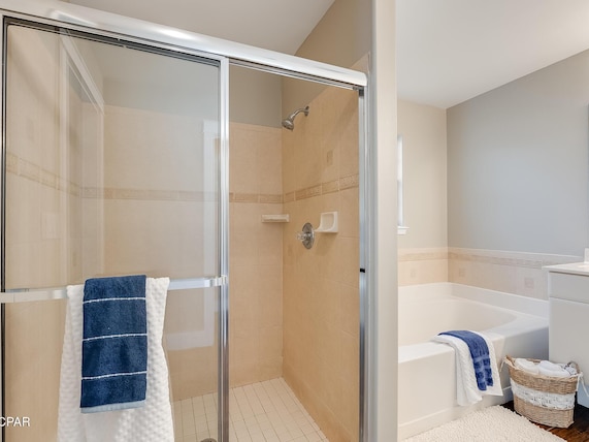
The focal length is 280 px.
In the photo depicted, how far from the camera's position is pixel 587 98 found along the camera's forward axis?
211 centimetres

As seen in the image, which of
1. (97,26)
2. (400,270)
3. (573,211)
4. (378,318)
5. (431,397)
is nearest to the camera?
(97,26)

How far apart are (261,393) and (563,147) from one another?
2.94 metres

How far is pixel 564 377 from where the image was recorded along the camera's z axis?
1.71m

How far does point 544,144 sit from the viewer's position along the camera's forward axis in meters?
2.34

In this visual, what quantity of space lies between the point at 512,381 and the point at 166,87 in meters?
2.60

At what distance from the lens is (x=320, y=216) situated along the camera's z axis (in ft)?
5.69

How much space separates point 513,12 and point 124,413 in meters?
2.69

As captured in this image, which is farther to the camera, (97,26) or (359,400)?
(359,400)

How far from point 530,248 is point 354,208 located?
1.96m

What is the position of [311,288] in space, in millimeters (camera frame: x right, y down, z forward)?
(104, 440, 1857)

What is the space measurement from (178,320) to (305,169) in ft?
3.97

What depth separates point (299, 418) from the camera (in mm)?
1813

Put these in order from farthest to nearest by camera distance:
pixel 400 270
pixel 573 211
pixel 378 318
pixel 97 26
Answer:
1. pixel 400 270
2. pixel 573 211
3. pixel 378 318
4. pixel 97 26

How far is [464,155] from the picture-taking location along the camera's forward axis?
291 cm

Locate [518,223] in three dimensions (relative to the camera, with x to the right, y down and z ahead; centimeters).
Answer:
(191, 2, 250)

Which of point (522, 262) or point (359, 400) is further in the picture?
point (522, 262)

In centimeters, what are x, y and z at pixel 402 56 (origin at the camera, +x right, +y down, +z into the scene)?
(81, -123, 215)

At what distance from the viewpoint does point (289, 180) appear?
2183mm

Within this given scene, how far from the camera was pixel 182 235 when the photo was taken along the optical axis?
114cm

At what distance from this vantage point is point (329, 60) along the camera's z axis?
1636 mm

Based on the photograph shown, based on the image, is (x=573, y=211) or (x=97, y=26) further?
(x=573, y=211)

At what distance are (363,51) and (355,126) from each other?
1.10 ft
